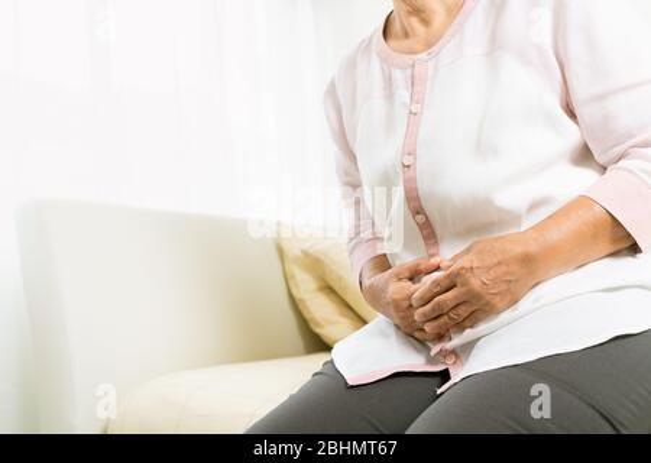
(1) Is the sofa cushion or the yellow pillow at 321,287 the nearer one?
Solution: The sofa cushion is nearer the lens.
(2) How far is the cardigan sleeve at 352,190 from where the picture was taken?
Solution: It's 1.87 m away.
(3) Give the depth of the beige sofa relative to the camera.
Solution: Maybe 2.18 m.
